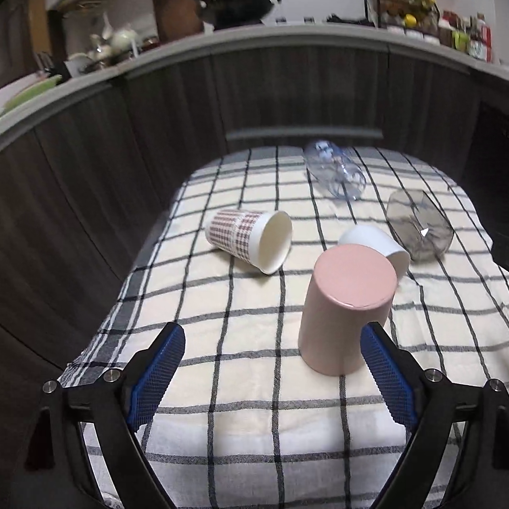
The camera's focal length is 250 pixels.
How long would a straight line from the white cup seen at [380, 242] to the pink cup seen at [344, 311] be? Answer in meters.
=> 0.119
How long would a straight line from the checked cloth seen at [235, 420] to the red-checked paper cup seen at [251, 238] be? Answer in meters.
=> 0.181
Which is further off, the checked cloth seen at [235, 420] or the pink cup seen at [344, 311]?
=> checked cloth
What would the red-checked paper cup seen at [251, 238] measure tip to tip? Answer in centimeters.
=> 10.4
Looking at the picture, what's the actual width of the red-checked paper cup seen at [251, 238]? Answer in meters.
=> 0.061
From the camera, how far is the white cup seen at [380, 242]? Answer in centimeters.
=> 23.0
